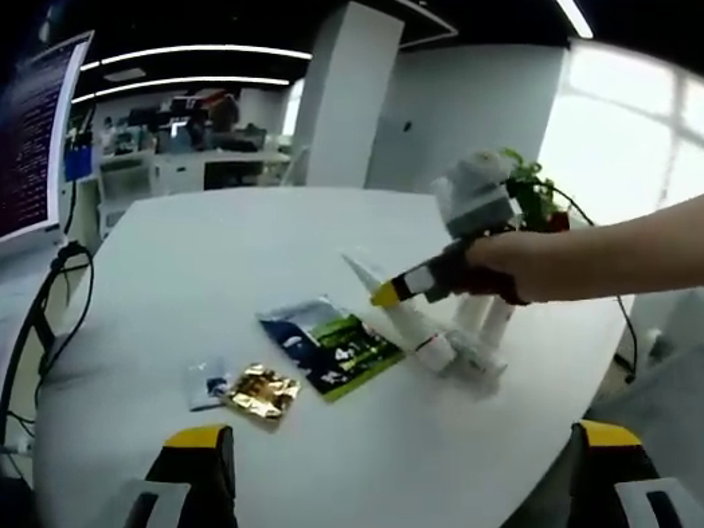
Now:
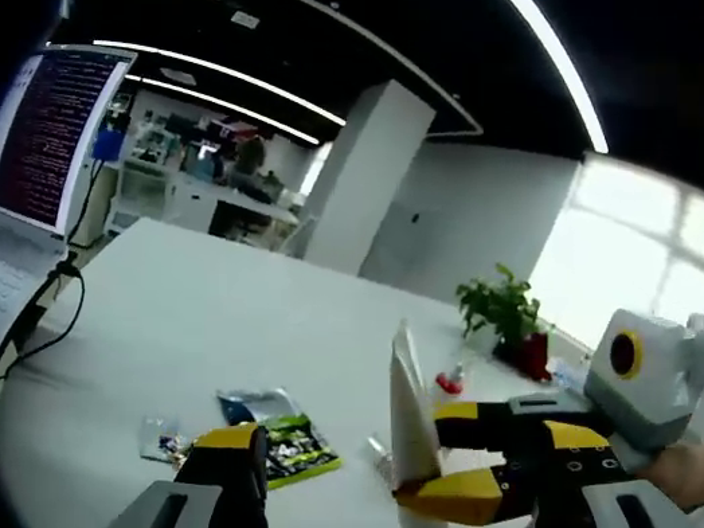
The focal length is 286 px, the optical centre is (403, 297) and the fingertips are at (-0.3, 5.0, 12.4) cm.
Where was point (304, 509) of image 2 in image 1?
[376, 411]
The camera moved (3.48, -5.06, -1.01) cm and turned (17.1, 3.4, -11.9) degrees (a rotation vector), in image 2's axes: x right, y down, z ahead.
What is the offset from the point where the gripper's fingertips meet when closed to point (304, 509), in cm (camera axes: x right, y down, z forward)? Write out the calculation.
Match in image 1: (376, 411)
Lens distortion: too large to triangulate
Depth by eye ~ 22.7 cm
Right of the camera ~ -10.5 cm
Down from the camera ~ 22.5 cm
Offset = (right, down, depth) - fingertips = (-10.5, 22.5, 22.7) - (-0.3, 5.0, 12.4) = (-10.2, 17.5, 10.3) cm
If I closed now, would that point be between the fingertips? no
